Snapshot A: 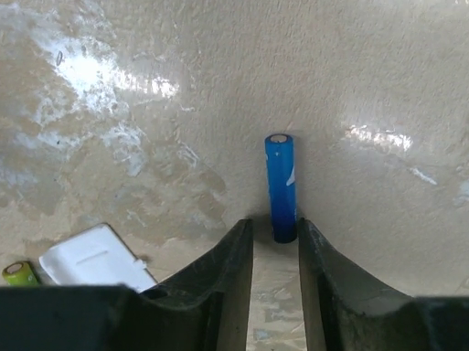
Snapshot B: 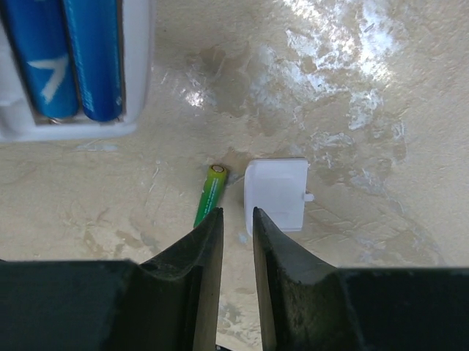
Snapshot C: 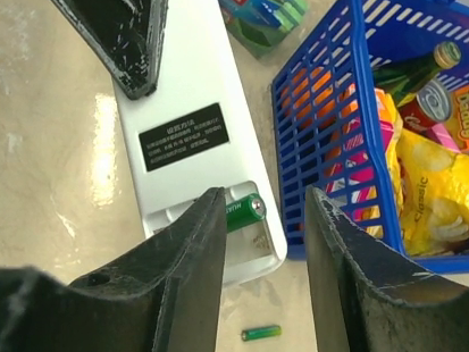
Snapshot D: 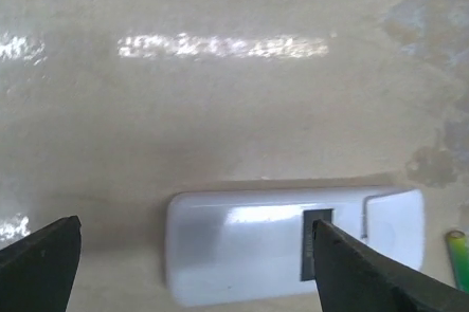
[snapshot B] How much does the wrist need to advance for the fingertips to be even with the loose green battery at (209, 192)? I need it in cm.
The loose green battery at (209, 192): 1.5 centimetres.
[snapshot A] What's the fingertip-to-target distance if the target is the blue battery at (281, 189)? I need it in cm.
The gap is 2.3 centimetres.
